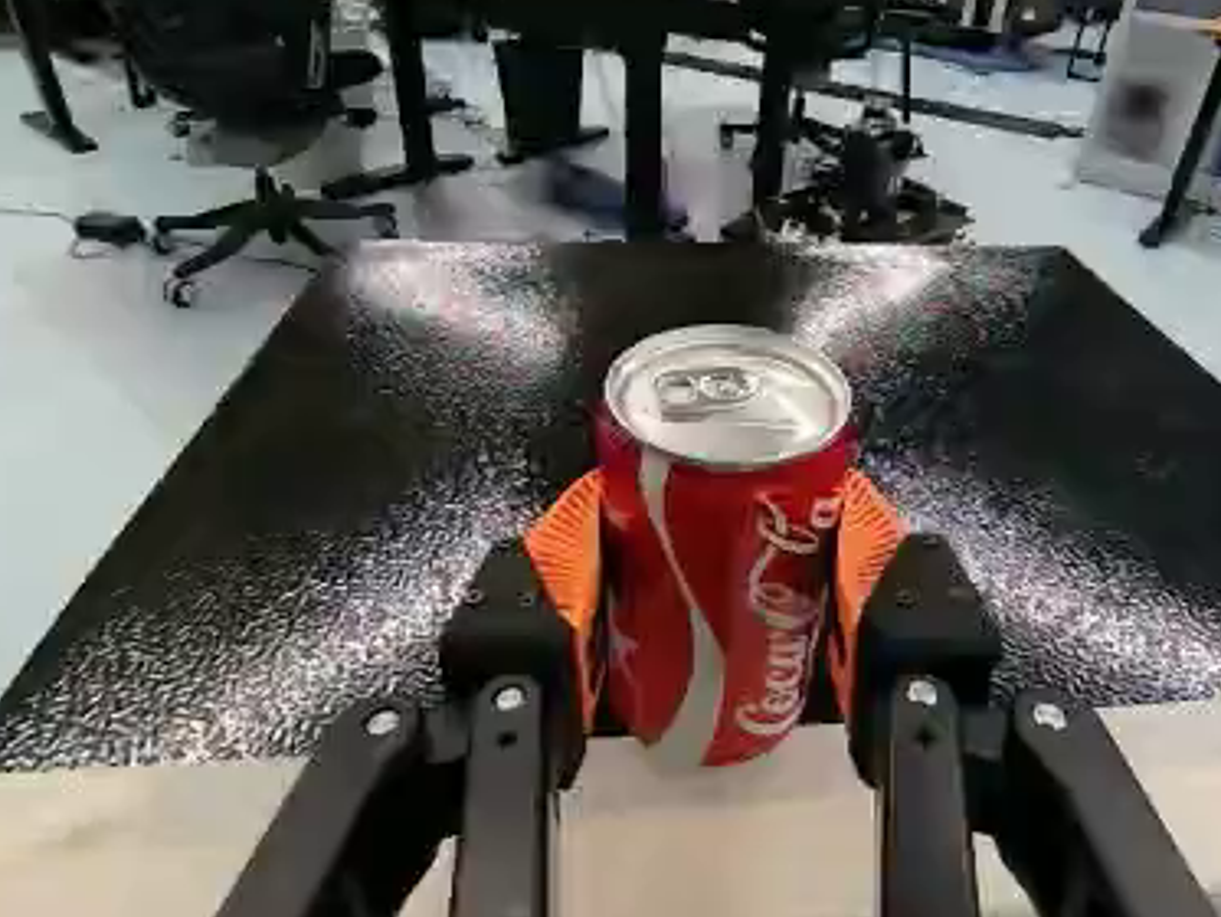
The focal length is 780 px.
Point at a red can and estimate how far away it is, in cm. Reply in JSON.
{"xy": [728, 430], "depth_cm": 16.3}
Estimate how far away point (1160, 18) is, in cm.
287.8
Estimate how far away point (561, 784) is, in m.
0.134
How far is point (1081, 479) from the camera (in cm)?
31.8
